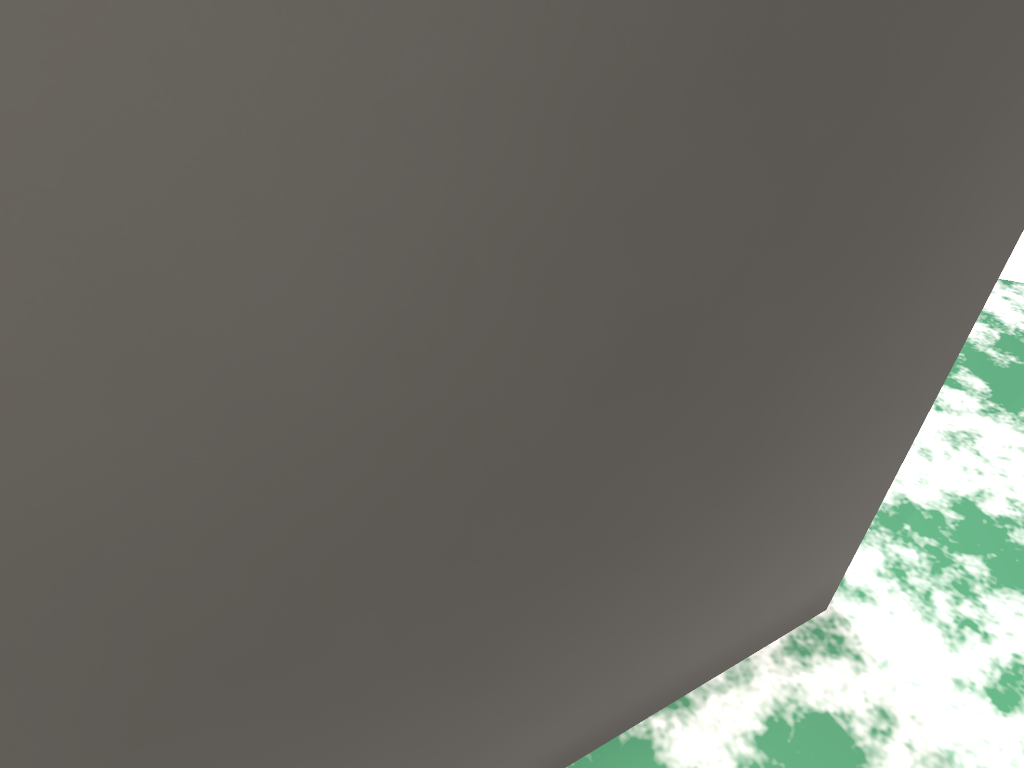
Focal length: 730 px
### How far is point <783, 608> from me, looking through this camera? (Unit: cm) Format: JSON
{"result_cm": 38.5}

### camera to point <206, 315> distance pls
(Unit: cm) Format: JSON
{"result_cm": 12.7}

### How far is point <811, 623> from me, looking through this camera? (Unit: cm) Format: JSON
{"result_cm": 42.0}

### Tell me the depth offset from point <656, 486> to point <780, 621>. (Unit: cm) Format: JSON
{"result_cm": 15.3}

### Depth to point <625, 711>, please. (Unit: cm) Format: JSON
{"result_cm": 35.2}

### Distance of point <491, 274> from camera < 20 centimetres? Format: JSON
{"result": true}

